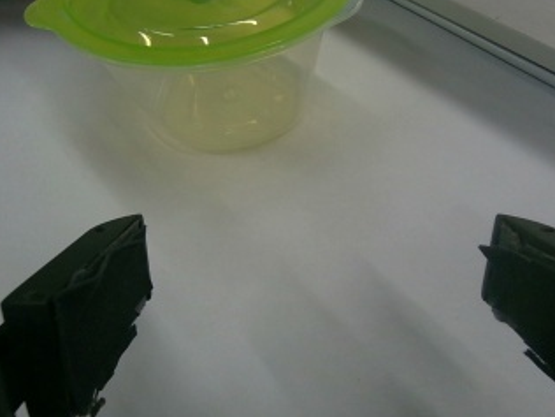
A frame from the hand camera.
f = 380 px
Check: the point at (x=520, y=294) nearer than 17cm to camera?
yes
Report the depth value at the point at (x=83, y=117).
Approximately 18.4cm.
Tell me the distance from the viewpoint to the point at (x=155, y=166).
Around 16.7cm.
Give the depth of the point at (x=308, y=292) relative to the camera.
13.3cm.
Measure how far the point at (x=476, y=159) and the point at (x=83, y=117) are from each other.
18.0cm or so.
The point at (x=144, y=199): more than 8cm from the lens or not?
yes
